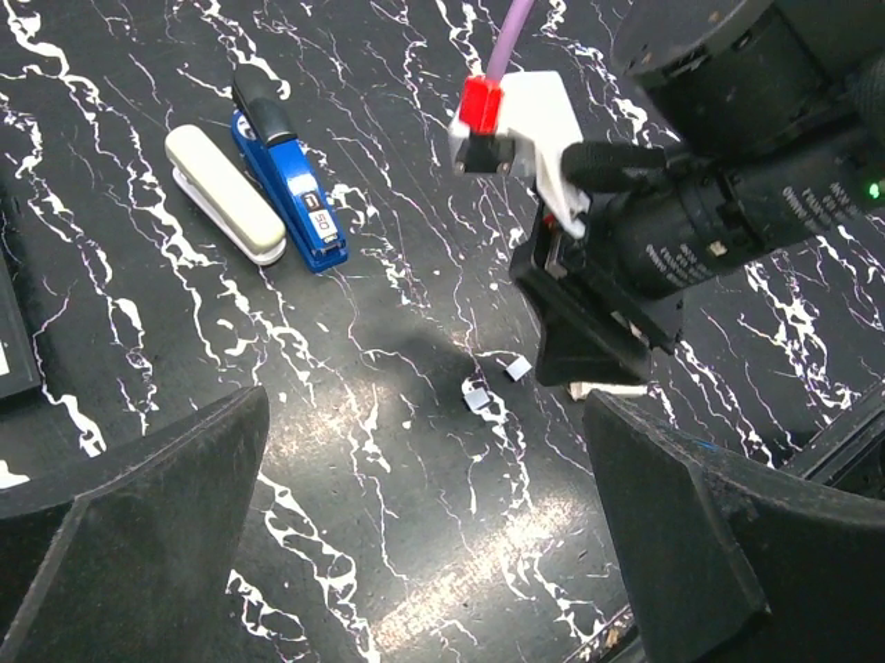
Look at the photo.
* **viewer distance to the blue stapler:** 0.39m
* **length (the blue stapler):** 0.16m
